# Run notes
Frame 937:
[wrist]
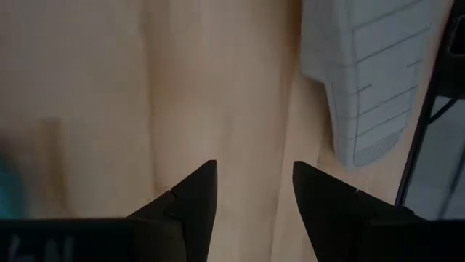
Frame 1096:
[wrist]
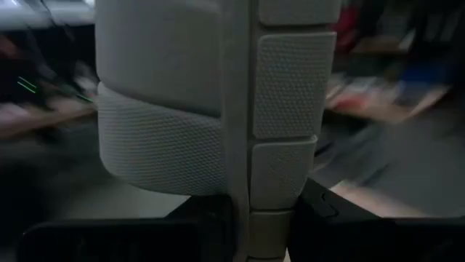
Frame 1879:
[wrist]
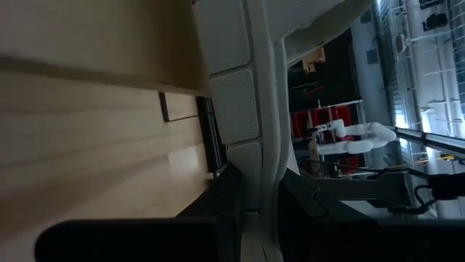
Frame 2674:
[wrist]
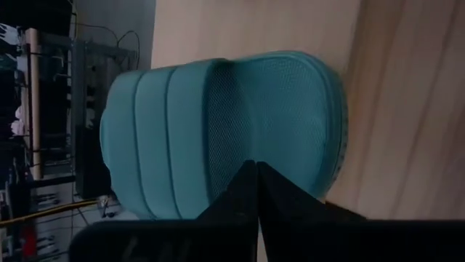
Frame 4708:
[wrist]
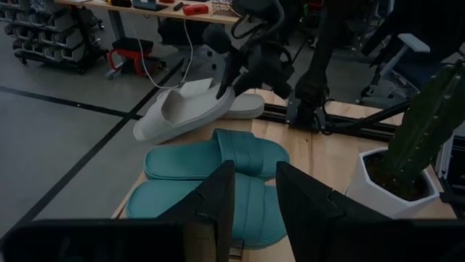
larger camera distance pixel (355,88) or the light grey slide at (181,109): pixel (355,88)
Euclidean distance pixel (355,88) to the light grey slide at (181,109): 2.566 m
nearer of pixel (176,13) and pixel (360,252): pixel (360,252)
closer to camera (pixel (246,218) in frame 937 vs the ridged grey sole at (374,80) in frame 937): the ridged grey sole at (374,80) in frame 937
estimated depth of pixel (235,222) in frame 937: 0.270 m
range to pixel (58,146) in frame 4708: 1.809 m
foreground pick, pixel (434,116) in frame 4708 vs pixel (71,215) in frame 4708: pixel (434,116) in frame 4708
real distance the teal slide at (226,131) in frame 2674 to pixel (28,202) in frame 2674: 2.815 m
